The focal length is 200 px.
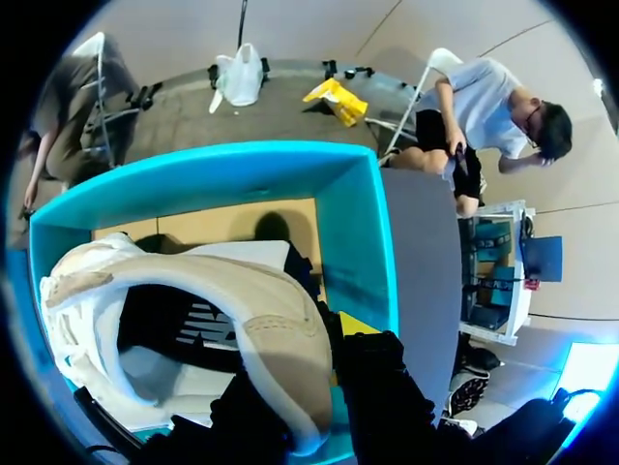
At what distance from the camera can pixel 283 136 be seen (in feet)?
3.405

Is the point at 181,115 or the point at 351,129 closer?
the point at 181,115

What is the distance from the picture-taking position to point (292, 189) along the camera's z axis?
0.688 feet

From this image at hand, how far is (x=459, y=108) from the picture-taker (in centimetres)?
61.5

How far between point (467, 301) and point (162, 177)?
4.865ft

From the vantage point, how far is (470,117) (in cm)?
61.7

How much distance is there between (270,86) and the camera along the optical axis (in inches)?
40.43

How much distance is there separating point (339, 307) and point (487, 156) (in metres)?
2.234

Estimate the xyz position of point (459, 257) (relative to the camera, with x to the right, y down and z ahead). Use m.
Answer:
(0.301, 0.042, 0.376)

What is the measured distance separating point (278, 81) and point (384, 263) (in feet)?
4.730

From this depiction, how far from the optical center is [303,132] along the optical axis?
3.538 feet

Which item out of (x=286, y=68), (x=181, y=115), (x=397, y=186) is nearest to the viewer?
(x=397, y=186)

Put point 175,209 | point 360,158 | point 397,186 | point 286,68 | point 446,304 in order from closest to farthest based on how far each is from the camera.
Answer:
point 360,158 < point 175,209 < point 397,186 < point 446,304 < point 286,68

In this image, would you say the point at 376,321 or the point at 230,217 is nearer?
the point at 376,321

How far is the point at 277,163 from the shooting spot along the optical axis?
134 mm

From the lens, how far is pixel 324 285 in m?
0.262

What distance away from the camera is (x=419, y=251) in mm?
332

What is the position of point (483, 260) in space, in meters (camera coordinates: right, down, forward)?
(0.993, 0.135, 0.977)

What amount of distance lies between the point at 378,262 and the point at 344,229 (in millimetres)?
57

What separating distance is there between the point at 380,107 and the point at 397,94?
33.7cm

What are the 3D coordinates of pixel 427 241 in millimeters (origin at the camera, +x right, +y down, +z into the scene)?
(193, 6, 341)

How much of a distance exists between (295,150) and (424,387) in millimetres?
508

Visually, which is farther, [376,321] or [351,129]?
[351,129]
